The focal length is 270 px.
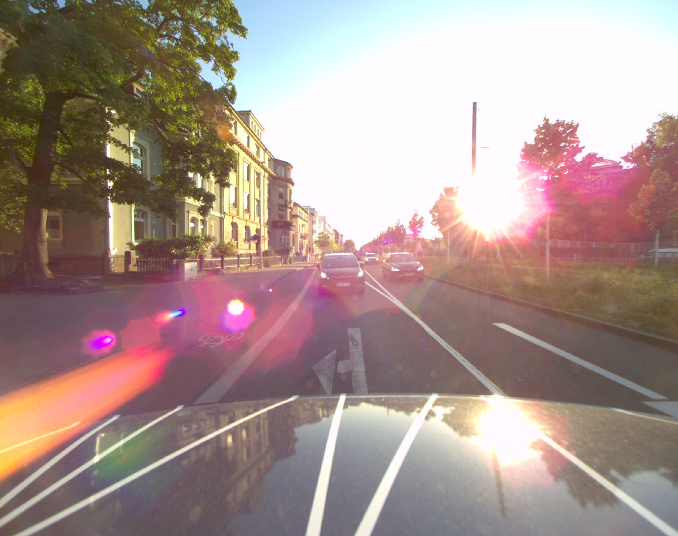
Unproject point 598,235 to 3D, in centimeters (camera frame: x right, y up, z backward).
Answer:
(6391, 810, -6531)

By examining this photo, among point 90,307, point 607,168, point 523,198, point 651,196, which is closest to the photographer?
point 90,307

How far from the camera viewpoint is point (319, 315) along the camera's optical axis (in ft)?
24.9

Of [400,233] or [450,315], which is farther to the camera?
[400,233]

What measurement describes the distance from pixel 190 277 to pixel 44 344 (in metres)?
9.96

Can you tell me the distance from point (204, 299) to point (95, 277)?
26.5 ft

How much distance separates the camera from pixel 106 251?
14.0 meters

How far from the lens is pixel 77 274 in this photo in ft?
45.5

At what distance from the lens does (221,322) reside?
7145mm

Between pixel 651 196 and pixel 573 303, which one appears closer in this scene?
pixel 573 303

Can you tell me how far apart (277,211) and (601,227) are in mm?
76069

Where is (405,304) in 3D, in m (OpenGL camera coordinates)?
(2.14, -1.18, -8.74)

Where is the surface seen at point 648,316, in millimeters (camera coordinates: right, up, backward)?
(6814, -1073, -5895)

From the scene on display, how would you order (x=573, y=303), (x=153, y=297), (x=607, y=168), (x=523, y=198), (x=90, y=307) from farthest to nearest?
(x=607, y=168)
(x=153, y=297)
(x=523, y=198)
(x=90, y=307)
(x=573, y=303)

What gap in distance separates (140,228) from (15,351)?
14.5m

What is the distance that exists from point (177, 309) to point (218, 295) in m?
2.84

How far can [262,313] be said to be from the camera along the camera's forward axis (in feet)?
26.7

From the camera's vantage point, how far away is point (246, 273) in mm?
21348

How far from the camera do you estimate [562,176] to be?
8324 millimetres

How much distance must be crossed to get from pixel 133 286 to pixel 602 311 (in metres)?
16.8

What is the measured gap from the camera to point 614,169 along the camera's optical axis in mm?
63883

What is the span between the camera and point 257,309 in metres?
8.71

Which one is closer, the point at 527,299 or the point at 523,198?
the point at 527,299
